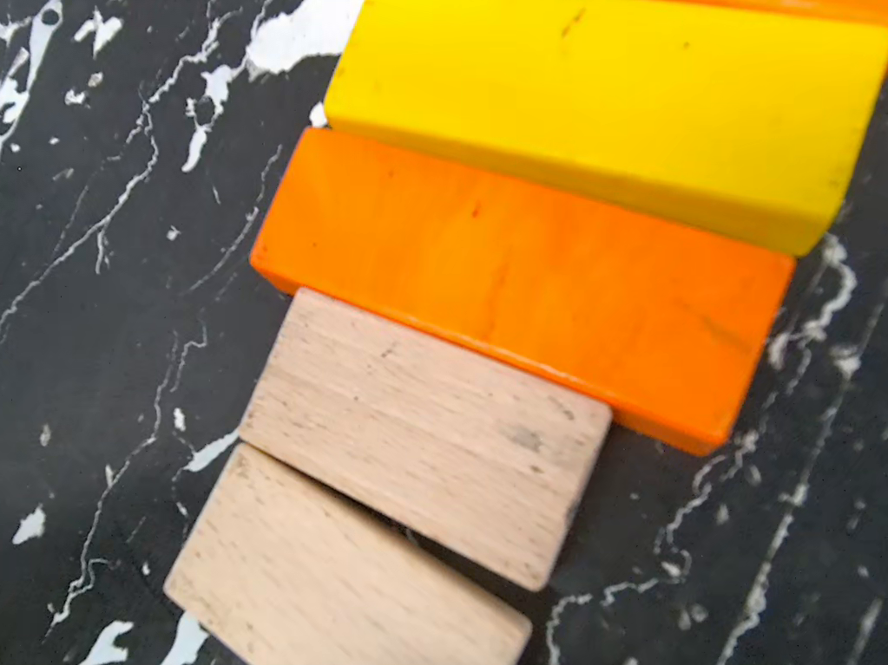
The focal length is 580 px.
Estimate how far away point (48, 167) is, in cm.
15.4
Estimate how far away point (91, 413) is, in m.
0.14
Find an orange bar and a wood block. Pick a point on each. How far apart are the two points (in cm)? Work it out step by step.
Orange bar: pixel (615, 301), depth ≈ 9.2 cm
Wood block: pixel (360, 626), depth ≈ 9.0 cm
Offset in the image plane ≈ 6.2 cm
Depth offset = 9.2 - 9.0 = 0.2 cm
Straight-line distance = sqrt(offset in the image plane^2 + depth offset^2) = sqrt(6.2^2 + 0.2^2) = 6.2 cm
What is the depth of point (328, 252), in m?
0.11
